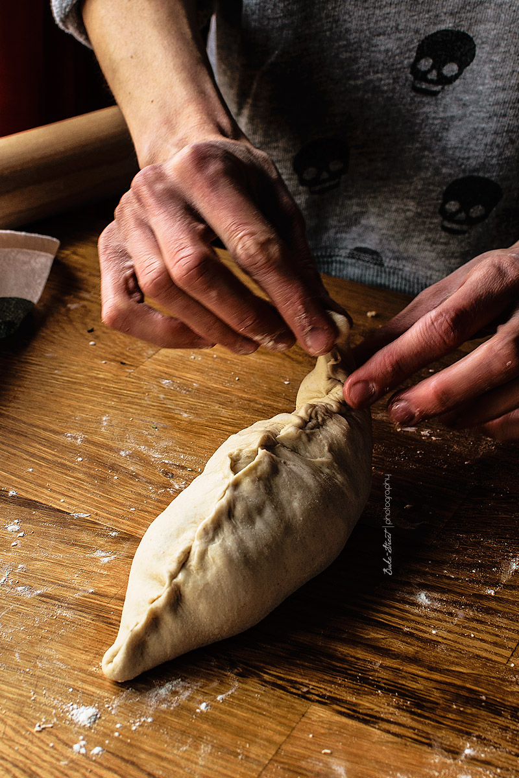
Report the depth value at the dough. Measure in cm.
Answer:
43.8 cm.
